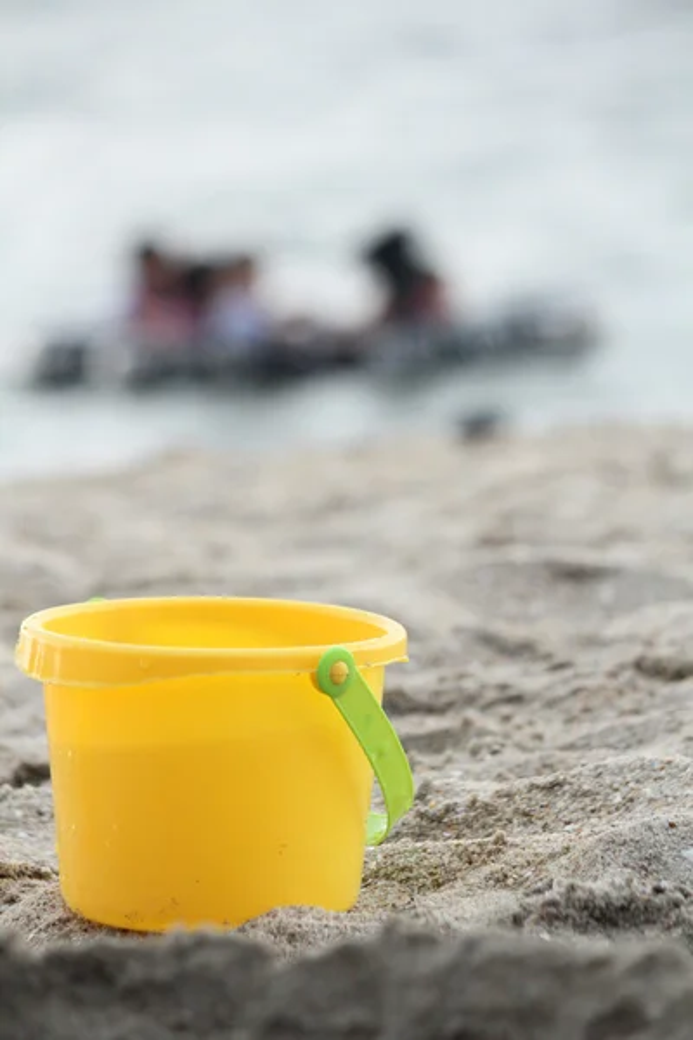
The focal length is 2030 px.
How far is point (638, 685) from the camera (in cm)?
127.7
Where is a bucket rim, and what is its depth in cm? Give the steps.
Location: (186, 659)
Edge pixels: (16, 652), (404, 635)
Span in the image = sqrt((404 - 16)**2 + (652 - 635)**2) = 388 px
Real span ~ 16.8 cm
Depth = focal length * real span / span in the image = 2030 * 16.8 / 388 = 87.9 cm
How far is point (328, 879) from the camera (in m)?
0.905
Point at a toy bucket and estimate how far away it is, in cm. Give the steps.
Location: (213, 754)
Edge pixels: (51, 754), (401, 754)
Span in the image = 401 - 51 = 350 px
Real span ~ 15.4 cm
Depth = focal length * real span / span in the image = 2030 * 15.4 / 350 = 89.3 cm
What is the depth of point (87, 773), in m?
0.902
